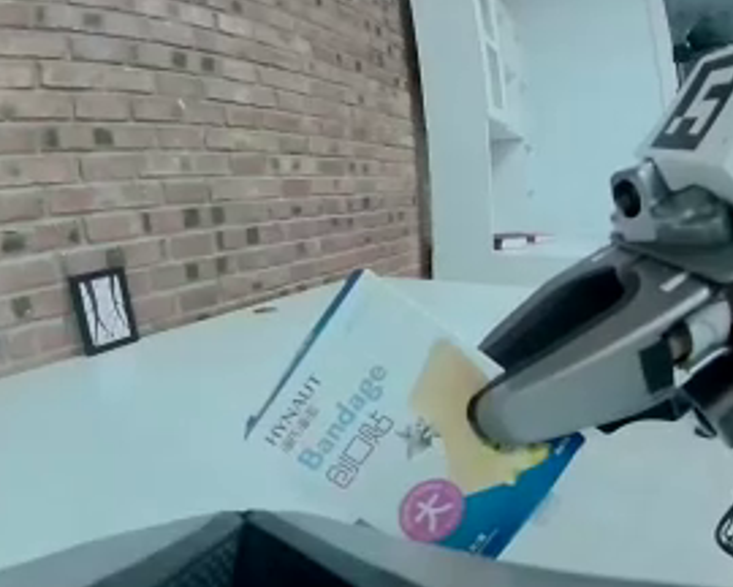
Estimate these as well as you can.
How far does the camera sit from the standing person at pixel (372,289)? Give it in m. There isn't a standing person in this view.
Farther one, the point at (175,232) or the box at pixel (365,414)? My answer is the point at (175,232).
